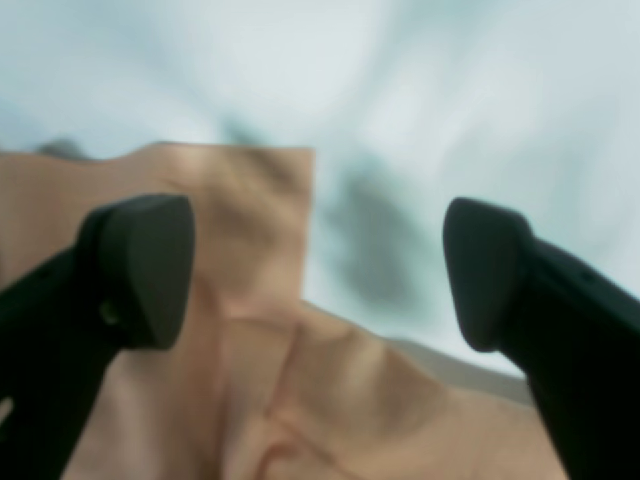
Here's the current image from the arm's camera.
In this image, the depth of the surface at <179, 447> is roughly 180 mm.
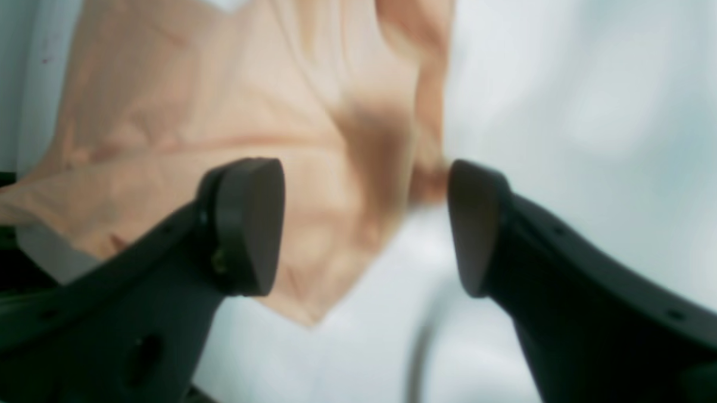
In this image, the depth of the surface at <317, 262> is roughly 215 mm.
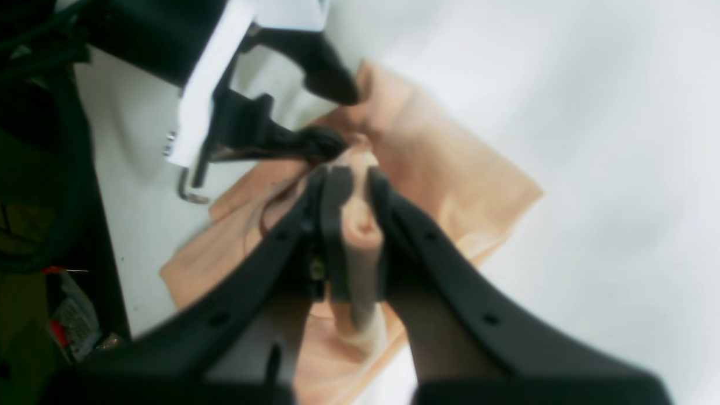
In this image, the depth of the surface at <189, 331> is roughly 54 mm.
